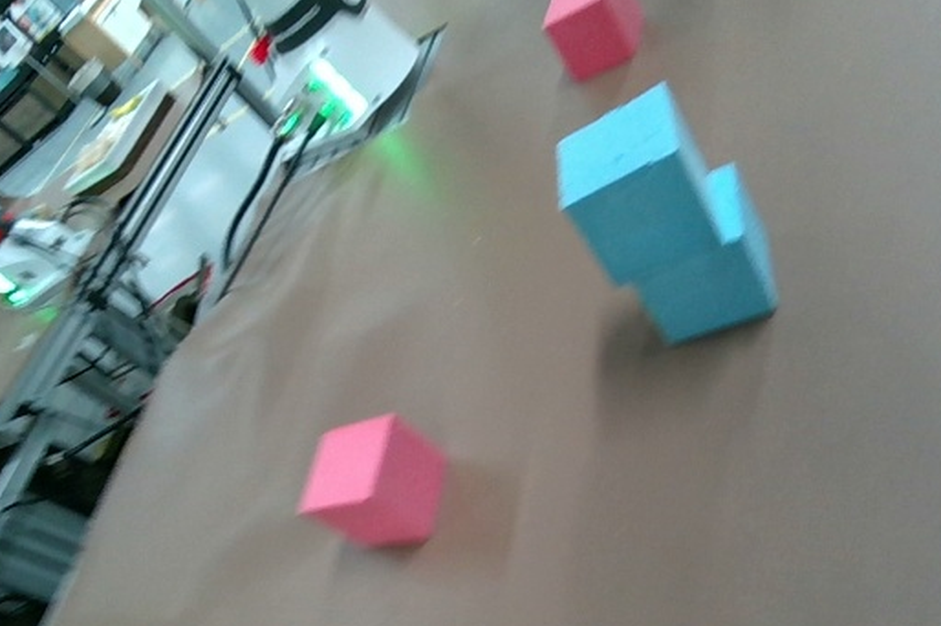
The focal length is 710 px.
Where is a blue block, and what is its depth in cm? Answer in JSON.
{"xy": [630, 169], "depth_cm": 31.9}
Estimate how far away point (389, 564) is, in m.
0.449
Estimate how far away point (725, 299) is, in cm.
38.0
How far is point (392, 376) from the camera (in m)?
0.556
